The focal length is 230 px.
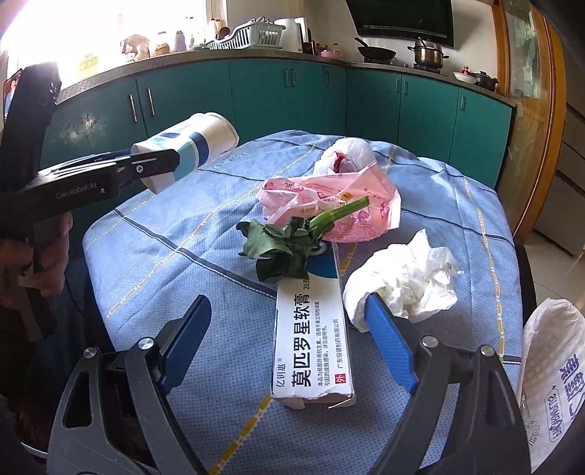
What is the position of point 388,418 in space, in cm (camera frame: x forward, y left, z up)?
(8.7, -5.6, -10.4)

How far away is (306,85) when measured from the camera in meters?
1.046

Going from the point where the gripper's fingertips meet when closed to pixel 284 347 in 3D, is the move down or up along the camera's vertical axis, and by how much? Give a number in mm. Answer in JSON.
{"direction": "down", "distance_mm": 22}

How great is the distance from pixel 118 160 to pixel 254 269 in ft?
0.445

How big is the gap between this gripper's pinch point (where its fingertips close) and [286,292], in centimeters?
1.2

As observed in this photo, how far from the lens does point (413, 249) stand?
131mm

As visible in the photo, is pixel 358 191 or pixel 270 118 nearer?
pixel 358 191

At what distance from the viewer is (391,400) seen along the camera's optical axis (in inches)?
3.79

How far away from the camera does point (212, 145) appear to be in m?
0.177

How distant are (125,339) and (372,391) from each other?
7.15 inches

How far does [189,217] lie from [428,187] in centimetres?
33.9

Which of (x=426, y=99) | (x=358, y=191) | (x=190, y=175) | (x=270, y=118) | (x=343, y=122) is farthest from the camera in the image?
(x=343, y=122)

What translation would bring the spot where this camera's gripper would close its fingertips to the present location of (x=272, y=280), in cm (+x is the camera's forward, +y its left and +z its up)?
(2.1, 1.3, 0.7)

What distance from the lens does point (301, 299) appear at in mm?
135

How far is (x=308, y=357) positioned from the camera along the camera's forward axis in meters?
0.104

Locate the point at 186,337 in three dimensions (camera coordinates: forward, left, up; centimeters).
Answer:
(8.1, 4.4, -4.2)

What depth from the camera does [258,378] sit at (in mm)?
116

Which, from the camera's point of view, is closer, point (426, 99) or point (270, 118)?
point (270, 118)

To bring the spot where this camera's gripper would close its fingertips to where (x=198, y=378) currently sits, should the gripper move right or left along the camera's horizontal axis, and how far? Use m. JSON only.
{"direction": "left", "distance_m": 0.059}

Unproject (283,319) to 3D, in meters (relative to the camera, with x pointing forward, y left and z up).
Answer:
(0.125, 0.004, -0.048)

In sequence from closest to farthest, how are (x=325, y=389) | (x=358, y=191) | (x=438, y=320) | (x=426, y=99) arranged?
(x=325, y=389), (x=438, y=320), (x=358, y=191), (x=426, y=99)

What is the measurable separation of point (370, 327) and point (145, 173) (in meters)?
0.170

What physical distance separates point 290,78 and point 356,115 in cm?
77.8

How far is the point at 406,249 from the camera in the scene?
5.15 inches

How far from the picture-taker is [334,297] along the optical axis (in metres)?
0.134

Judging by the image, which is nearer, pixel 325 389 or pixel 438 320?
pixel 325 389

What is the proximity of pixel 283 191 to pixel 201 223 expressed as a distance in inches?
4.02
